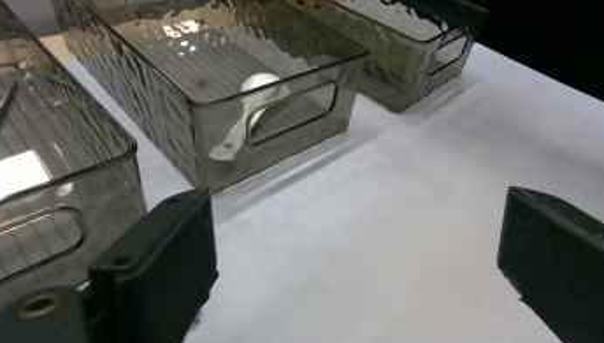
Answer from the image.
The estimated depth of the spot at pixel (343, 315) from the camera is 21.7 centimetres.
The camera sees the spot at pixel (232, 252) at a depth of 24.1 centimetres.
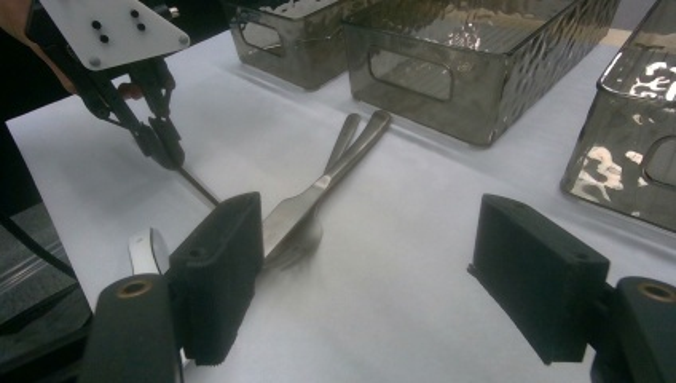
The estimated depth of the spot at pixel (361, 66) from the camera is 31.6 centimetres.
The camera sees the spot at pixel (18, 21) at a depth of 20.6 centimetres.
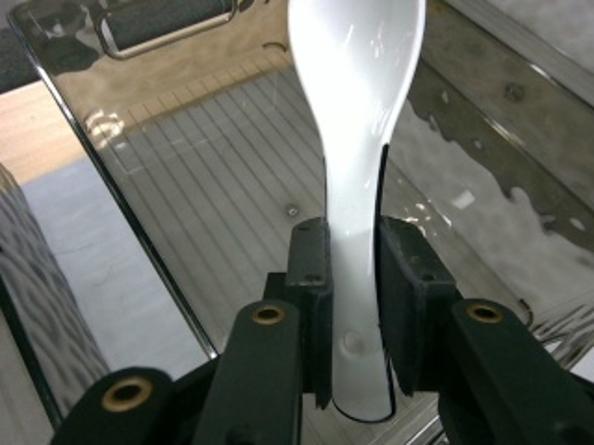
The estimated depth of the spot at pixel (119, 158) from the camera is 24.3 centimetres.
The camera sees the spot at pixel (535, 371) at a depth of 5.3 centimetres.
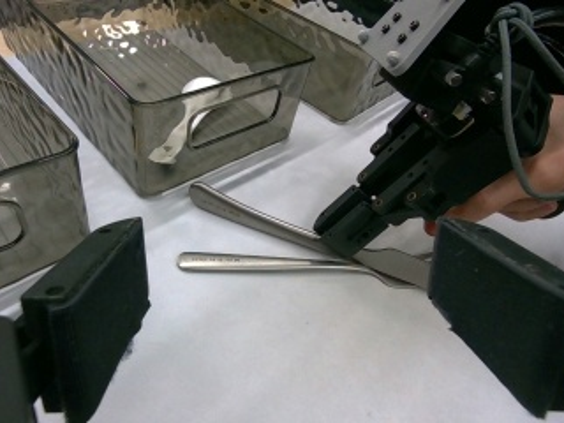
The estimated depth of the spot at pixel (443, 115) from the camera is 20.1 centimetres.
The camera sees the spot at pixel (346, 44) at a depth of 33.5 centimetres.
